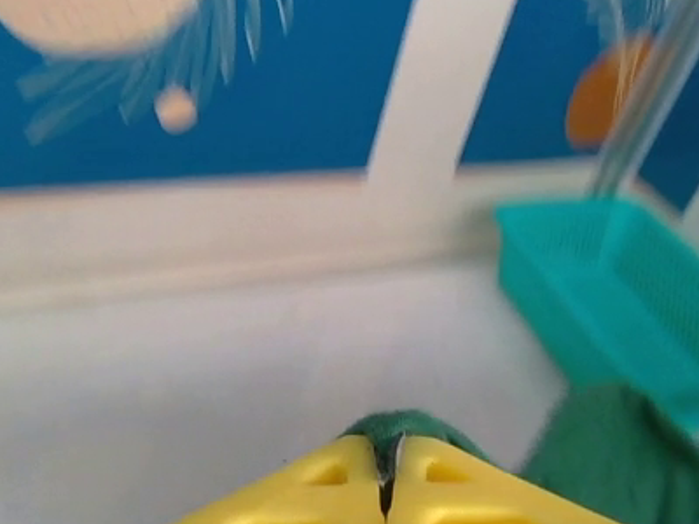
<question>Camera distance of pixel (x=126, y=507)? (Unit: cm) Number only.</question>
<answer>57.4</answer>
<question>Give me the depth of pixel (x=336, y=404). (Unit: cm) Number only.</question>
<answer>69.9</answer>
<question>Could you estimate how much farther pixel (x=297, y=159) is from the camera than pixel (x=110, y=399)? (Unit: cm) Number only.</question>
<answer>9.9</answer>
<question>Camera-to-pixel (x=633, y=173) range? (Unit: cm) Number only.</question>
<answer>95.8</answer>
<question>Checking: how far is pixel (x=228, y=32) from pixel (x=126, y=507)? (Unit: cm) Number only.</question>
<answer>41.5</answer>
<question>Give the depth of pixel (x=42, y=330) relative to the camera. (Unit: cm) Number only.</question>
<answer>68.9</answer>
